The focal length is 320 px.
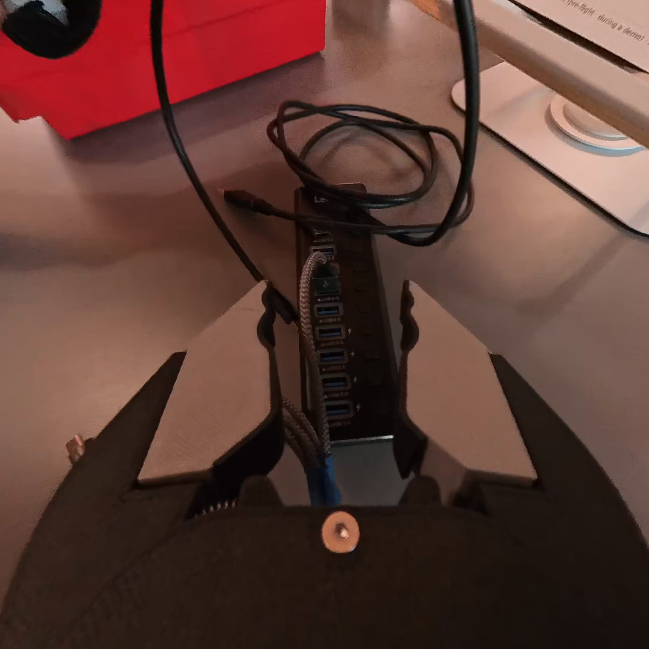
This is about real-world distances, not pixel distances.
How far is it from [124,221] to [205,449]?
238 millimetres

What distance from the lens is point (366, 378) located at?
16.1 centimetres

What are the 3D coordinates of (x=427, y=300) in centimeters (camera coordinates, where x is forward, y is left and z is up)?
(11.5, -3.8, 0.9)

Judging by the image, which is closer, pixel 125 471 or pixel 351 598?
pixel 351 598

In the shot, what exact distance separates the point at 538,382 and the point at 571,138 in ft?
0.740

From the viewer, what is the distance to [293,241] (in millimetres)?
228

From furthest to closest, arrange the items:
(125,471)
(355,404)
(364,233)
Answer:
(364,233) → (355,404) → (125,471)

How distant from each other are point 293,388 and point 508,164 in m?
0.247

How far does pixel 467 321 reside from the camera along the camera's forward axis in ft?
0.642

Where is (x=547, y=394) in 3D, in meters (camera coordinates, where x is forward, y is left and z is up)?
(0.175, -0.126, -0.039)

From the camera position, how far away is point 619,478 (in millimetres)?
157

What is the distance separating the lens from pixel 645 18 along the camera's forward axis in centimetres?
14.3

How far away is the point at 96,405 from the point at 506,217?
0.293 metres

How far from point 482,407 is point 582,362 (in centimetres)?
15.6

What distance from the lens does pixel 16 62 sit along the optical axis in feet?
0.732

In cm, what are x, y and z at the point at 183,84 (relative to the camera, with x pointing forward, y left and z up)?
(28.6, 12.5, 21.7)

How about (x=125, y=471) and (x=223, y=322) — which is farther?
(x=223, y=322)

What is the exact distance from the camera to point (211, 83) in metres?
0.297

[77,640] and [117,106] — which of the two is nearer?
[77,640]

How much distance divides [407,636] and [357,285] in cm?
15.5

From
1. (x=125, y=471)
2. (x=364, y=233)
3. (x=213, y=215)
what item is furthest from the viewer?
(x=213, y=215)

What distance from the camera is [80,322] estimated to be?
20.9cm

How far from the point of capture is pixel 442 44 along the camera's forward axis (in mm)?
332
